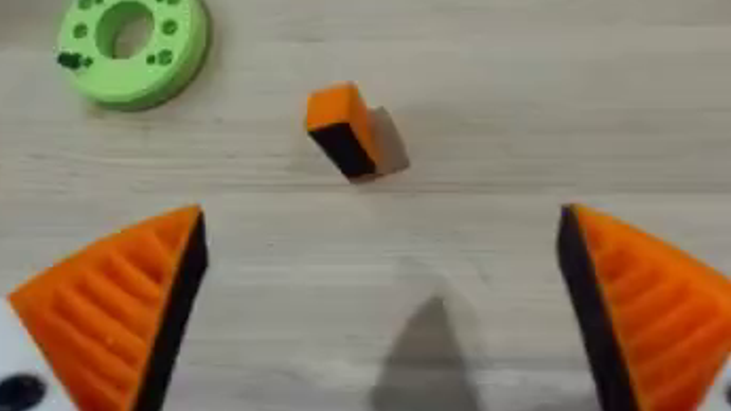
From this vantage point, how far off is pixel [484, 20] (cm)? 42.8 cm
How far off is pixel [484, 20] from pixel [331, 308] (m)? 0.179 m
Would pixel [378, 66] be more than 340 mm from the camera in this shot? yes
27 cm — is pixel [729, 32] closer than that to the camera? no
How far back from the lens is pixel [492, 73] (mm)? 420 mm
